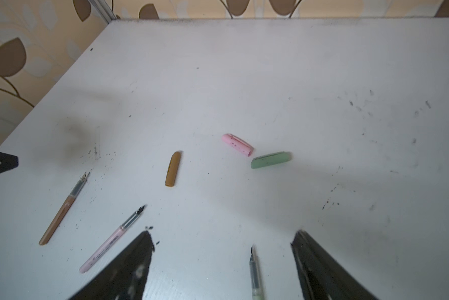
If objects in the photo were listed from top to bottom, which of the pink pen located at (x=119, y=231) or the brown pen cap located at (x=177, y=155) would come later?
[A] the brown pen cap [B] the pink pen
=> B
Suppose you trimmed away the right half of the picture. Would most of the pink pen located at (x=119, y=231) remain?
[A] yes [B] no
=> A
